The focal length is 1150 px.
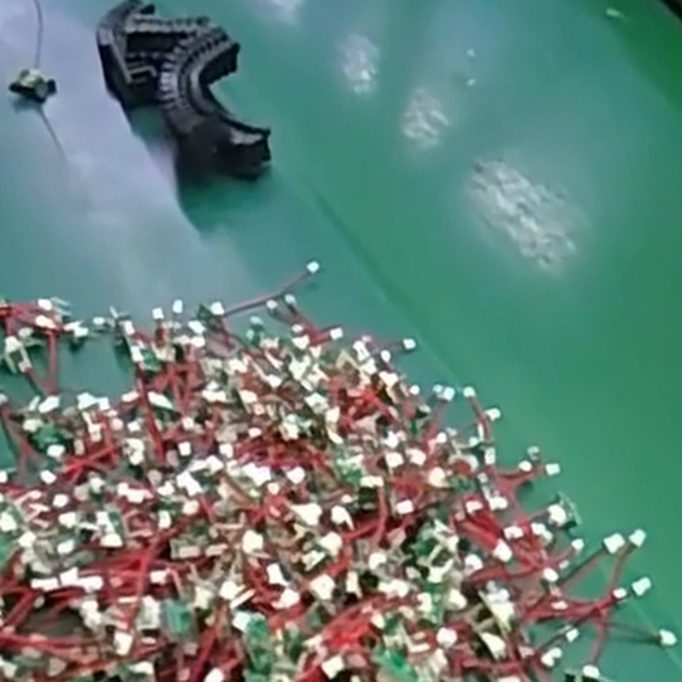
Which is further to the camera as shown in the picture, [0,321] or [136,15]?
[136,15]

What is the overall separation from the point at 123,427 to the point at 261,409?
0.055 metres

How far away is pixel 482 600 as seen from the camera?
382mm

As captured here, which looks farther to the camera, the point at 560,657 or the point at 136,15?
the point at 136,15

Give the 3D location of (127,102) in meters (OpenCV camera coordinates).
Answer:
(-0.131, -0.147, 0.694)

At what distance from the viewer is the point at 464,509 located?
401 mm

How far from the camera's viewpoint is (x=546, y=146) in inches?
40.68

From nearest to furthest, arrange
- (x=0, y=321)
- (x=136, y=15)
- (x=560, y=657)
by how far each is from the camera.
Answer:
(x=560, y=657), (x=0, y=321), (x=136, y=15)

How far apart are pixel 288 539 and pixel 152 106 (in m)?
0.390

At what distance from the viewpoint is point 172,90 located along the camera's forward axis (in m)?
0.643

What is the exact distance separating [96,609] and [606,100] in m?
0.715

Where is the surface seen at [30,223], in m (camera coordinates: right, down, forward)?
(-0.166, -0.063, 0.606)

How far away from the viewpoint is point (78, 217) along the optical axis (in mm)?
605

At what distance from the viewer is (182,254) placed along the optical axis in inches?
23.45

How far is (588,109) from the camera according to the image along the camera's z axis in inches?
38.62

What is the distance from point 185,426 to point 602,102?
62.9 cm

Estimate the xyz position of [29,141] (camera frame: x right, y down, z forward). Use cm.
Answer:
(-18.4, -11.8, 66.6)

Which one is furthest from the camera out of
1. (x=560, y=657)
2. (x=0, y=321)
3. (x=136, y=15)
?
(x=136, y=15)

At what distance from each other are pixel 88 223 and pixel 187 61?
0.112m

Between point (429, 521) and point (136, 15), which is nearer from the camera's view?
point (429, 521)

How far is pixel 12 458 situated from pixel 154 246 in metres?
0.167

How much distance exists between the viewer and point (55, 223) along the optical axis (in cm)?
60.1

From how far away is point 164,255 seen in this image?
0.591 metres
